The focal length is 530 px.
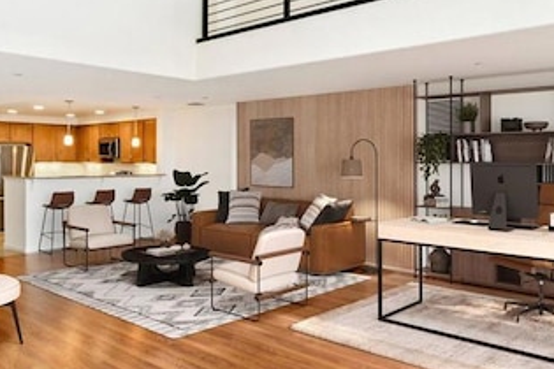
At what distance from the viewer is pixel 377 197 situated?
762 centimetres

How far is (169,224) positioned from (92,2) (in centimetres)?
603

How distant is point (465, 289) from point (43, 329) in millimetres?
4548

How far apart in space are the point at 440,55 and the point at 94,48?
347 centimetres

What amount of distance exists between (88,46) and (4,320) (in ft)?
9.27

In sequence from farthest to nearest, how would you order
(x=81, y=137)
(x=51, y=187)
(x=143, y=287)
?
(x=81, y=137)
(x=51, y=187)
(x=143, y=287)

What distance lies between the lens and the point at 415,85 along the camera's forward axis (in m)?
7.14

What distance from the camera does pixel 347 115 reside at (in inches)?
314

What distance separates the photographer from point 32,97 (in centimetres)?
891

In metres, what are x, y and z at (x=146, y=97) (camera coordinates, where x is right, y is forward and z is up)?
(-2.11, 8.64, 1.41)

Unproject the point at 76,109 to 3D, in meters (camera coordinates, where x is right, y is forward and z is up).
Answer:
(-4.33, 11.49, 1.61)

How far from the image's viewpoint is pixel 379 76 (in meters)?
6.48

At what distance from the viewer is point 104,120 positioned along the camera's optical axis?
510 inches

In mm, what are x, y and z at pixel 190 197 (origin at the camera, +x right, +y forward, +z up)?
(-1539, 9520, -233)

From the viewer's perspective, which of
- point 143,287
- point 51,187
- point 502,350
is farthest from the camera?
point 51,187

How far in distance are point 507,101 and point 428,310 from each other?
9.38ft

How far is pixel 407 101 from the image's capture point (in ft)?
23.7

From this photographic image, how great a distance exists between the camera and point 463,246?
447 centimetres

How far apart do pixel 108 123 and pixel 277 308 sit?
29.3 ft

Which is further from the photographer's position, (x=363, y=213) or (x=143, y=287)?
(x=363, y=213)

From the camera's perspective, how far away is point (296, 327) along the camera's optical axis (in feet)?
16.0

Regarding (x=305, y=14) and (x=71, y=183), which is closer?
(x=305, y=14)

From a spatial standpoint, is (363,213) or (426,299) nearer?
(426,299)
